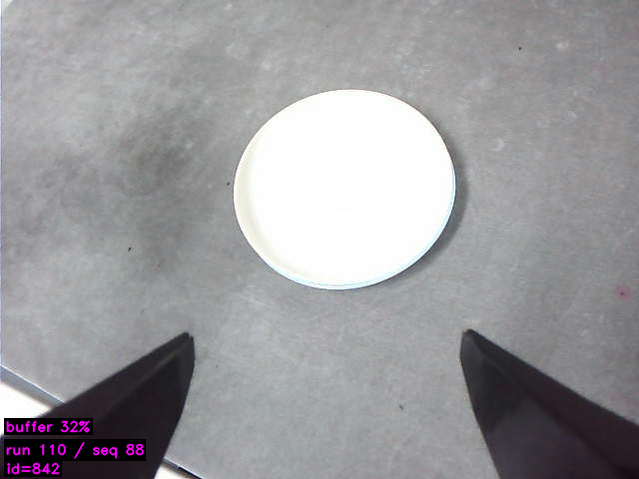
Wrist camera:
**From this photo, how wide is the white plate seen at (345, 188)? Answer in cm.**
20 centimetres.

